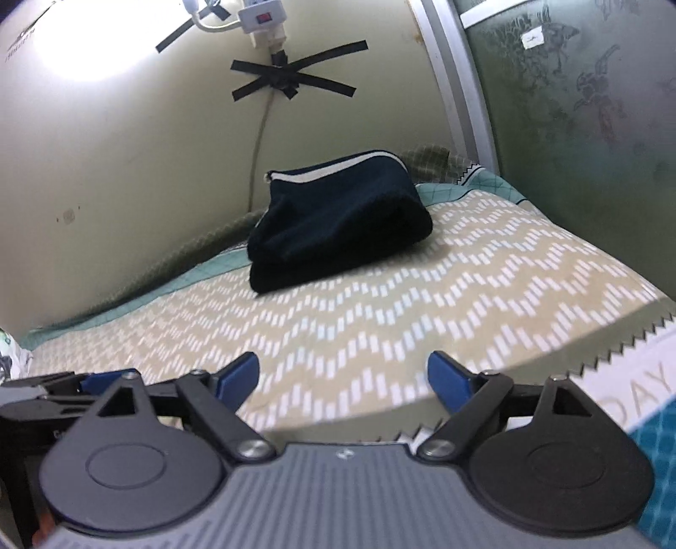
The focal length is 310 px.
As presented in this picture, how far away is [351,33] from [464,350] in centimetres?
51.2

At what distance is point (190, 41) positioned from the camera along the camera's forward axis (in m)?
0.365

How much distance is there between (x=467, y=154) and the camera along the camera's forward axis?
47.8cm

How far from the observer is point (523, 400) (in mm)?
81

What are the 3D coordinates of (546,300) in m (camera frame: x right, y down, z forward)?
(0.123, 0.011, 0.170)

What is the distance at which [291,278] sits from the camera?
0.977 ft

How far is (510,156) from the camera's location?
38.2 centimetres

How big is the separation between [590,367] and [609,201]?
0.722 ft

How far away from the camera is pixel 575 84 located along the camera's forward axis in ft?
0.670

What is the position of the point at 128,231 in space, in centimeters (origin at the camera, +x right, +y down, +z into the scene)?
(-41.8, -9.9, 49.0)

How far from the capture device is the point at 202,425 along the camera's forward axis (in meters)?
0.067

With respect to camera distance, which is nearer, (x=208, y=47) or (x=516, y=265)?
(x=516, y=265)

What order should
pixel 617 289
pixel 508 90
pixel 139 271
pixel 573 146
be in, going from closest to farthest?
pixel 617 289, pixel 573 146, pixel 508 90, pixel 139 271

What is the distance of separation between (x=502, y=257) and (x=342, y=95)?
1.272 ft

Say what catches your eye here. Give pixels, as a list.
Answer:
- power strip [262,16]

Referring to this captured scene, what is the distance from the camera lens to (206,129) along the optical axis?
44.2 cm

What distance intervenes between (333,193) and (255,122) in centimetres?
23.7

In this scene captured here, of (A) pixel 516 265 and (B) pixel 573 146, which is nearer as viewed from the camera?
(A) pixel 516 265
